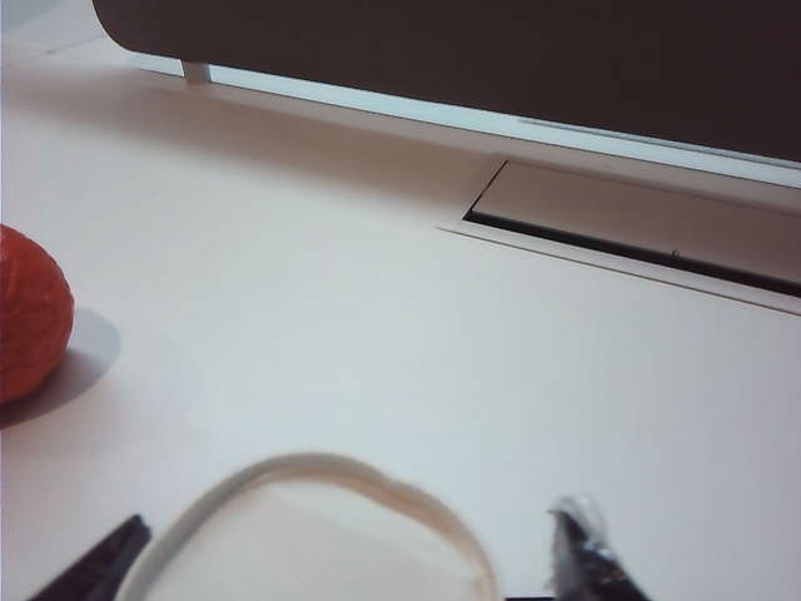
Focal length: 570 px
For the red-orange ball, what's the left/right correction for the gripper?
130 millimetres to the left

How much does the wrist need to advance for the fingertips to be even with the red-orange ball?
113 millimetres

